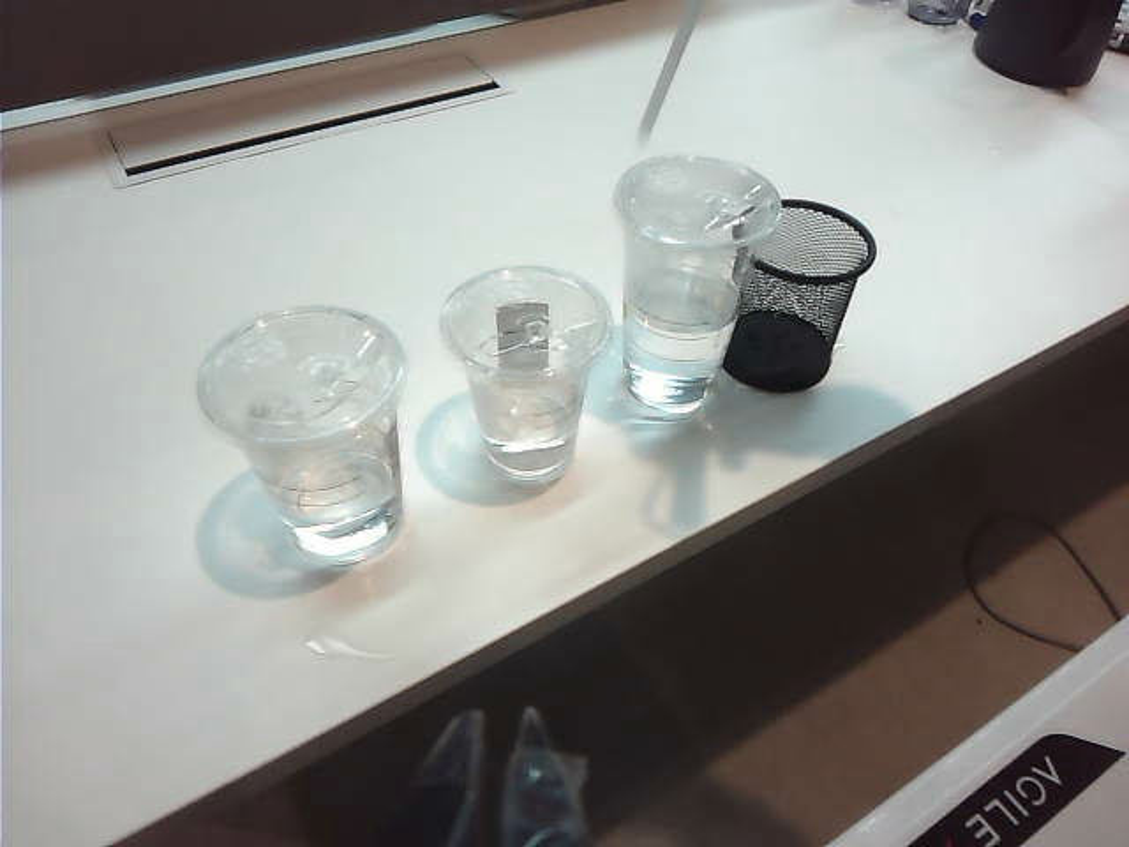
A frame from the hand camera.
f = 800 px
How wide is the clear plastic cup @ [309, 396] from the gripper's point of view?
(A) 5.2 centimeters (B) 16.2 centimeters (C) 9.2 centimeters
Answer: C
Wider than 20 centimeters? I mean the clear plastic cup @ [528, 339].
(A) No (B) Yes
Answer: A
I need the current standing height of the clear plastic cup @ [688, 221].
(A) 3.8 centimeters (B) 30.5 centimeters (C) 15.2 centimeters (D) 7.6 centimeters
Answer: C
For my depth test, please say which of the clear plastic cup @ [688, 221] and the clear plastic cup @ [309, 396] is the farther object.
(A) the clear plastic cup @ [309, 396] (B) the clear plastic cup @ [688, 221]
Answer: B
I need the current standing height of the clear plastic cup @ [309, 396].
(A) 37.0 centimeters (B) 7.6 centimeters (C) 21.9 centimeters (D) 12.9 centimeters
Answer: D
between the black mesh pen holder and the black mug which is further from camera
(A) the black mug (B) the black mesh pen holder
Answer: A
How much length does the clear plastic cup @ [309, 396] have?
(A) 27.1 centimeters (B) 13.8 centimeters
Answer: B
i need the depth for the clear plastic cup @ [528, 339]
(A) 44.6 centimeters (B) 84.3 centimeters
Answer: A
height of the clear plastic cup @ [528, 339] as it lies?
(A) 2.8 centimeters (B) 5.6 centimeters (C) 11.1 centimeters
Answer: C
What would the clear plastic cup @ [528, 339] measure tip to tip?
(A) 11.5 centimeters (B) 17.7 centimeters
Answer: A
